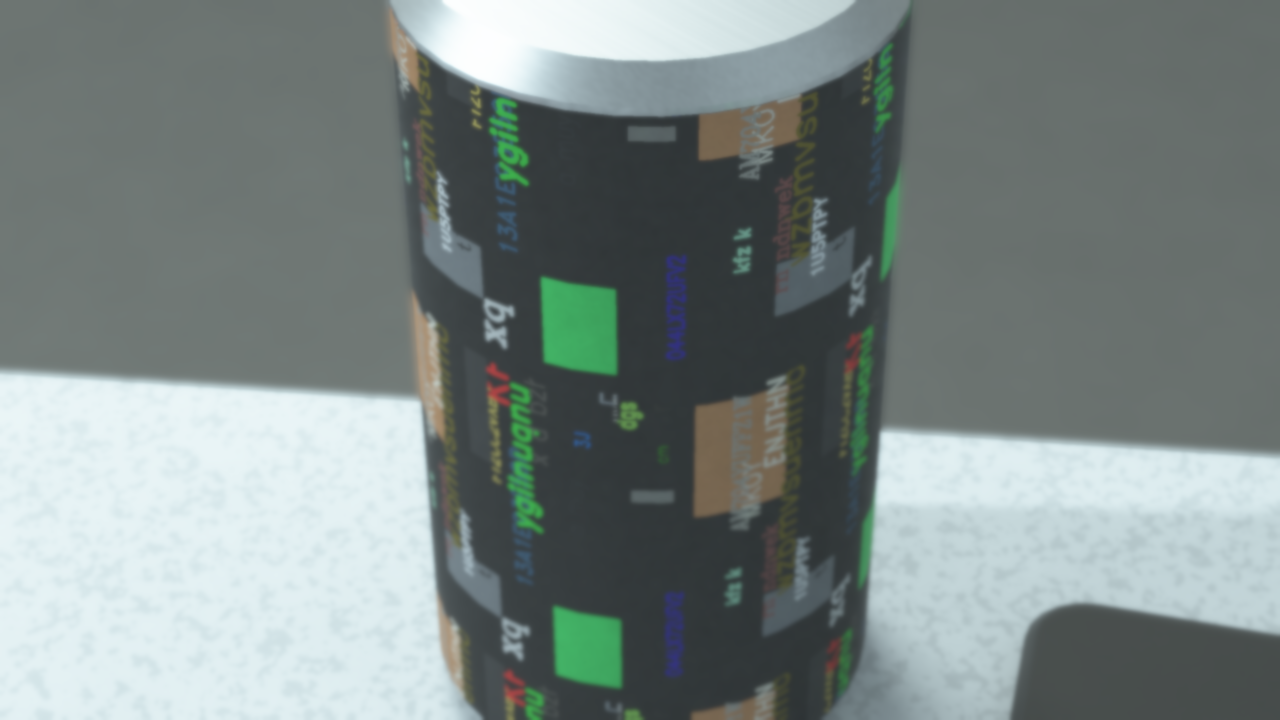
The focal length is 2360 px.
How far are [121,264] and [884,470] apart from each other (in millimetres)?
1158

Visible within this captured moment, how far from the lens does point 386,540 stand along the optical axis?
38.7 cm

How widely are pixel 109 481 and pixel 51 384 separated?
0.030m

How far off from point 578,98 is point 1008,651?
138mm

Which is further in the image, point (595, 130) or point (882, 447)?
point (882, 447)

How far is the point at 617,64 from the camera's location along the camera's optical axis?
10.64 inches

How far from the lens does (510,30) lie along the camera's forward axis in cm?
27.6

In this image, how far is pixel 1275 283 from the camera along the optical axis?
1.472 metres

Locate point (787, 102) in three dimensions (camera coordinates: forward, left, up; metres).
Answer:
(0.274, -0.017, 0.030)

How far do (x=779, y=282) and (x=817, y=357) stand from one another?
0.016 metres

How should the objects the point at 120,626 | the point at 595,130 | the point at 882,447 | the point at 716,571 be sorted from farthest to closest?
1. the point at 882,447
2. the point at 120,626
3. the point at 716,571
4. the point at 595,130

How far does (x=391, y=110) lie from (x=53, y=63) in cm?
25.6

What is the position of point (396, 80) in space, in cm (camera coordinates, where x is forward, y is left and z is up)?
(29.6, 3.1, 3.5)

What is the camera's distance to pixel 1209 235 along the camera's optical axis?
1514 mm

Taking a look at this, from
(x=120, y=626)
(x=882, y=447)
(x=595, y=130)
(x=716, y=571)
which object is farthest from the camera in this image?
(x=882, y=447)

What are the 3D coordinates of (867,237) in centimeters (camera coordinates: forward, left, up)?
(29.8, -2.9, 1.6)

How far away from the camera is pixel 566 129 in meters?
0.273

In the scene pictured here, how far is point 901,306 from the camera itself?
4.775 ft

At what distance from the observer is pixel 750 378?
0.297 metres

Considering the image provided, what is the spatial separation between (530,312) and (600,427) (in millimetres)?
18

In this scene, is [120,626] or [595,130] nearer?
[595,130]

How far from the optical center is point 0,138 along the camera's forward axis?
1.611 m

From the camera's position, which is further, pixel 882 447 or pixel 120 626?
pixel 882 447
